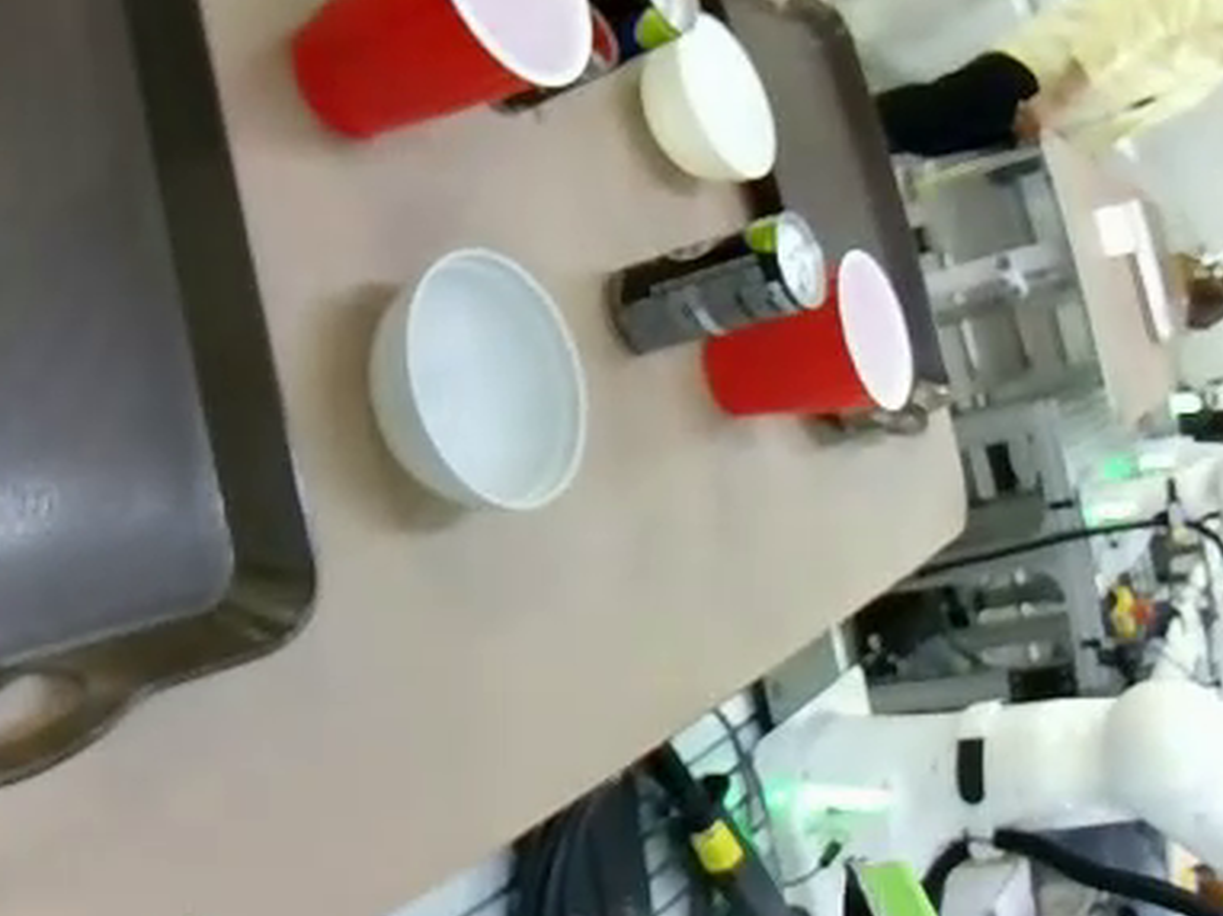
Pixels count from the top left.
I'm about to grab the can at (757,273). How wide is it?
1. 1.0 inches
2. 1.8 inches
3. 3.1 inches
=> 2
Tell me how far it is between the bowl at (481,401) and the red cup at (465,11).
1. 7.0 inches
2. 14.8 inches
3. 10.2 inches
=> 1
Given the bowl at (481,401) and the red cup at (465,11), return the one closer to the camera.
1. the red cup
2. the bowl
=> 1
